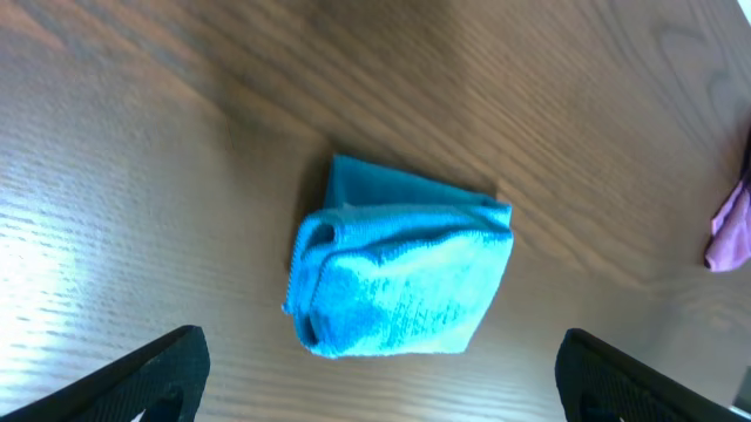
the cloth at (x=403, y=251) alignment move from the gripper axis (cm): right by 1.4; down by 4.0
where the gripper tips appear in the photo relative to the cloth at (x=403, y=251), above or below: below
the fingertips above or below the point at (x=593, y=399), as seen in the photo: above
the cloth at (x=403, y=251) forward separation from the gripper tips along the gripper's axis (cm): 10.8
